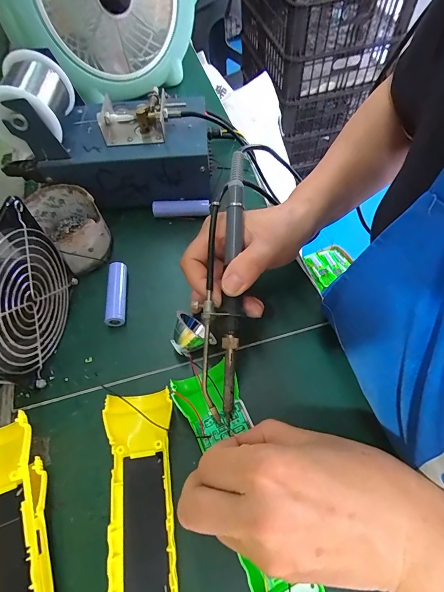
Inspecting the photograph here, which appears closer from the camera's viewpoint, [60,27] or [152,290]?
[152,290]

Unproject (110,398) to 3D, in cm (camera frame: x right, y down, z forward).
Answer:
(-8.7, 8.0, 25.1)

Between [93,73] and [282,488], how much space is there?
522mm

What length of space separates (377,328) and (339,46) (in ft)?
3.825

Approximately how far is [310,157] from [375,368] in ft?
4.122

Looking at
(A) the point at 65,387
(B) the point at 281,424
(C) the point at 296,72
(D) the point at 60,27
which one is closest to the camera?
(B) the point at 281,424

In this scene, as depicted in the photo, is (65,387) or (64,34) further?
(64,34)

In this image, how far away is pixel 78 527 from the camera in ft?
0.765

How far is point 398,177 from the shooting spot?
0.250m

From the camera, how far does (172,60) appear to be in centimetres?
50.7

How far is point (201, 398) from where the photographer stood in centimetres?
27.4

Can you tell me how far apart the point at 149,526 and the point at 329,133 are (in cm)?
134.2

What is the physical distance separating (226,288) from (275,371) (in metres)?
0.103

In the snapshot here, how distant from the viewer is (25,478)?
0.715ft

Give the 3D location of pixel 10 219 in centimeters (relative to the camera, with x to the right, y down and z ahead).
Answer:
(-15.8, -5.7, 24.0)

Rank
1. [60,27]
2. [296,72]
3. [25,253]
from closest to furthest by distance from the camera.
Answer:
[25,253], [60,27], [296,72]

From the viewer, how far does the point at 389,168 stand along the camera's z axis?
1.053 ft

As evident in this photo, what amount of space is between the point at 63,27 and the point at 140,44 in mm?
112

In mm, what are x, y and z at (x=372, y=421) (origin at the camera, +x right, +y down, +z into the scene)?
(121, 101, 259)

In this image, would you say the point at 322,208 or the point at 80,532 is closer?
the point at 80,532

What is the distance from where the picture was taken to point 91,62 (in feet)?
1.602

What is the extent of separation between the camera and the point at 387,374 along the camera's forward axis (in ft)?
0.692

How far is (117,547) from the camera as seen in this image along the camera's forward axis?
21.5cm
